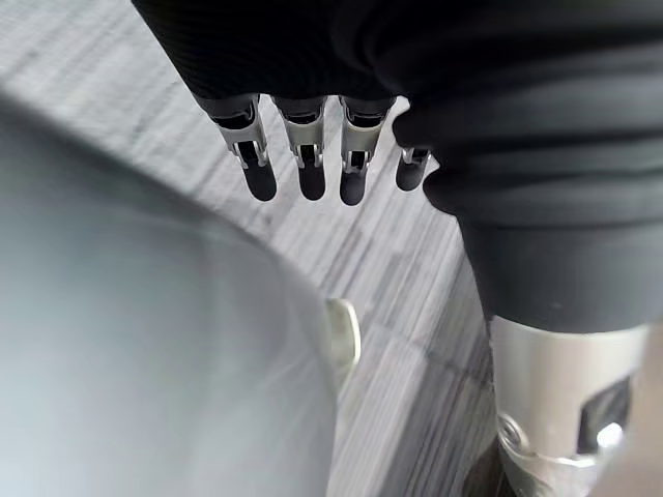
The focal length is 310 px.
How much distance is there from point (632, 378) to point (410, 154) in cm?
11.8

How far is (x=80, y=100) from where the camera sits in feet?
1.353

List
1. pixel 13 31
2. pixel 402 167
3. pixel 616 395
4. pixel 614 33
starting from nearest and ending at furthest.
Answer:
pixel 614 33
pixel 616 395
pixel 402 167
pixel 13 31

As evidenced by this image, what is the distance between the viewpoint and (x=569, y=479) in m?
0.069

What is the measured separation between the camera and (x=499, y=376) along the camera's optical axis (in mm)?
75

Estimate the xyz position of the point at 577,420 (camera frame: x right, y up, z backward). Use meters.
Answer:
(0.049, -0.034, -0.065)

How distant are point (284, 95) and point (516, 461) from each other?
0.114m

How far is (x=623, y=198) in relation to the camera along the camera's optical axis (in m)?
0.049

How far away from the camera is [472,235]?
0.210ft

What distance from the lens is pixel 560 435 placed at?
0.068 metres

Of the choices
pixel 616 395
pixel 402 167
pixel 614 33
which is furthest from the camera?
pixel 402 167

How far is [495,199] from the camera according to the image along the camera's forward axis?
5.5cm

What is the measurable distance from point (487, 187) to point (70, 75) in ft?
1.895

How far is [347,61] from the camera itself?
0.229ft

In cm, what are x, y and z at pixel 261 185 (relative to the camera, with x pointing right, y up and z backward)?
(-4.2, 3.8, -16.7)

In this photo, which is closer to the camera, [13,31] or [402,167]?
[402,167]

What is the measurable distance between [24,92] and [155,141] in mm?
172

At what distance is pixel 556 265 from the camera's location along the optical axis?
56 millimetres

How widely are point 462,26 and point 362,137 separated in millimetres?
105

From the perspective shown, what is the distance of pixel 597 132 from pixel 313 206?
42.8cm

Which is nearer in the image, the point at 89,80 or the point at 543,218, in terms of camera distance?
the point at 543,218

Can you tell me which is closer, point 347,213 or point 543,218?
point 543,218

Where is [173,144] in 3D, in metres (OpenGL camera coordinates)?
(-0.227, 0.155, -0.428)
